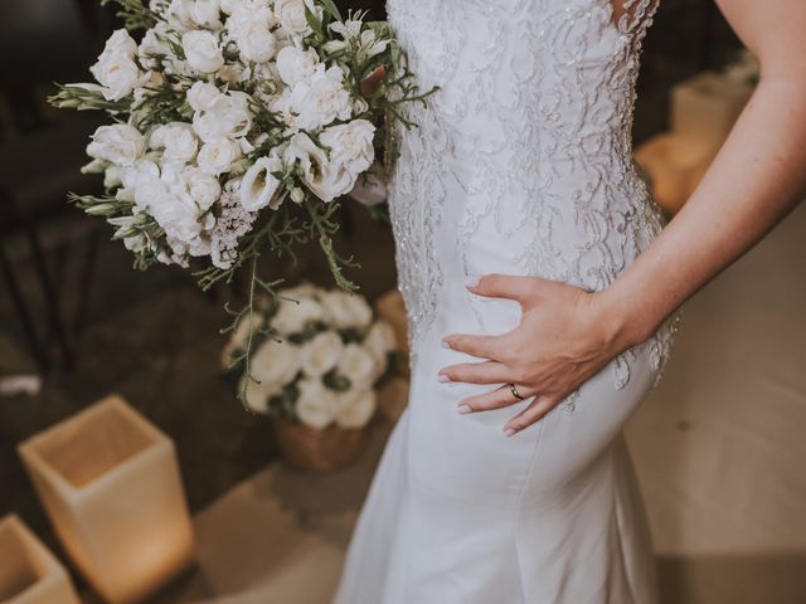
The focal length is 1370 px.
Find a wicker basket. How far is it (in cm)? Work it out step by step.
Location: (317, 444)
Opposite edges: (277, 439), (360, 449)
Apparent size = √((360 − 277)² + (449 − 439)²) = 84 px
Real size ≈ 13.1 cm
Depth = focal length × real size ÷ apparent size = 1370 × 13.1 ÷ 84 = 213.7 cm
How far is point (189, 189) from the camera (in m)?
1.175
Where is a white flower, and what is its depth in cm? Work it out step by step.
Location: (319, 169)
Opposite edges: (291, 137), (343, 194)
Apparent size = √((343 − 291)² + (194 − 137)²) = 77 px
Real size ≈ 6.7 cm
Depth = focal length × real size ÷ apparent size = 1370 × 6.7 ÷ 77 = 119.2 cm
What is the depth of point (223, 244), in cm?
122.2
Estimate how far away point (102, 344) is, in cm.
268.0
